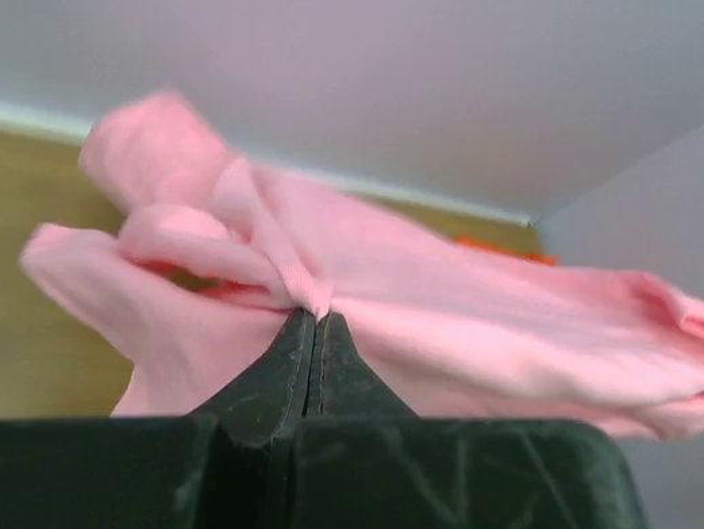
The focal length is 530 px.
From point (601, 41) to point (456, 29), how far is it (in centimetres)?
17.6

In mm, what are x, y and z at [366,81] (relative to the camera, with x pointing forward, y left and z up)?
(601, -17, 208)

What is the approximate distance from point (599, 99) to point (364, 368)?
0.703 meters

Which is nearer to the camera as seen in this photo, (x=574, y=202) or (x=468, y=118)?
(x=468, y=118)

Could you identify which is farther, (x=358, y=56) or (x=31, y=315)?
(x=358, y=56)

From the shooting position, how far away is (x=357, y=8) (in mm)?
508

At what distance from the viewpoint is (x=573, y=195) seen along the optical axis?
3.010 ft

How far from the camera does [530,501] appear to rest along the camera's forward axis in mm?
32

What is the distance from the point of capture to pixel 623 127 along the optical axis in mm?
751

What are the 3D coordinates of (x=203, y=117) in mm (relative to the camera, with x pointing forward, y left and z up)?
(617, 176, 174)

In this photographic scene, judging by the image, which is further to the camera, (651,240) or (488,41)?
(651,240)

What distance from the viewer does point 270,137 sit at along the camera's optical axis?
2.191 feet

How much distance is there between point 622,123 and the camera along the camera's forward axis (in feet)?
2.428

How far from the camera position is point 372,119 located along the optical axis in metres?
0.663

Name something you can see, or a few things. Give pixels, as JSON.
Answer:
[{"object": "pink t-shirt", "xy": [472, 322]}]

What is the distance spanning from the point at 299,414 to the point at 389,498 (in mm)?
49

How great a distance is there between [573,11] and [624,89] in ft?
0.581

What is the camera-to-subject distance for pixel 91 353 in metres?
0.509
